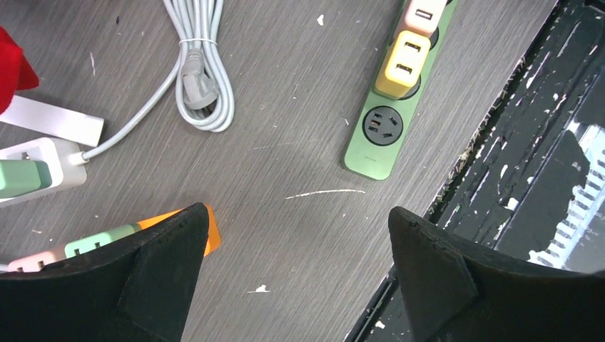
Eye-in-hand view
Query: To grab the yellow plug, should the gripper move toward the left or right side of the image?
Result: right
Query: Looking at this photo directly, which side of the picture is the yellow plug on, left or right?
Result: right
